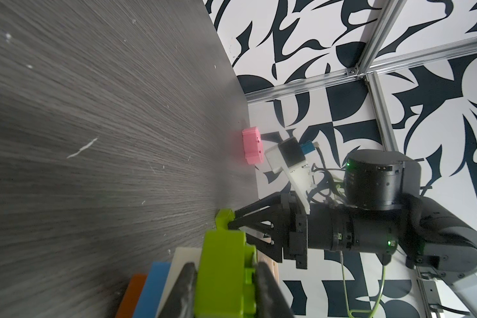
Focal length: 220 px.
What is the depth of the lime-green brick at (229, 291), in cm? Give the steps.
True span: about 2.1 cm
Opposite edges: (196, 291), (254, 291)
Span in the image = 254 - 196 = 58 px
Depth = focal length * true span / span in the image = 220 * 2.1 / 58 = 8.0 cm
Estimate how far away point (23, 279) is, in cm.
8.9
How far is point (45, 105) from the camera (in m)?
0.108
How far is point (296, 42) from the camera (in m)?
0.634
